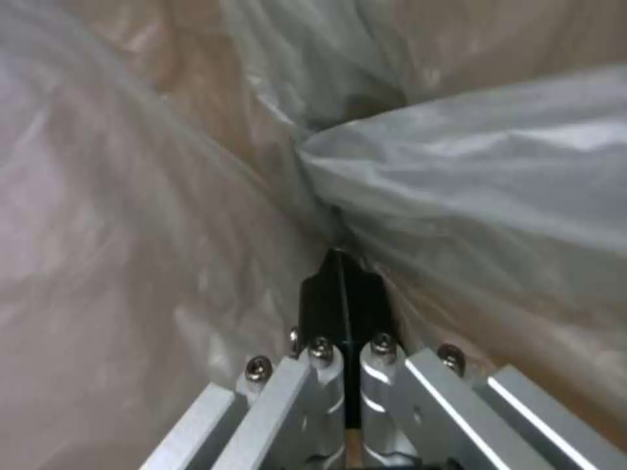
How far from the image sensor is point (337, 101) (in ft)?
0.409

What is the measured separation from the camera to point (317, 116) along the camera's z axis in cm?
13.0

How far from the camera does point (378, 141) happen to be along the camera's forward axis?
11.6 cm

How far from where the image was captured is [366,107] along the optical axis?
123 millimetres

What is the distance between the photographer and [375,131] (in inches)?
4.56

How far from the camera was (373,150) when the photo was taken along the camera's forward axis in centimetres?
11.7

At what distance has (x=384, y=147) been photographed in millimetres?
115
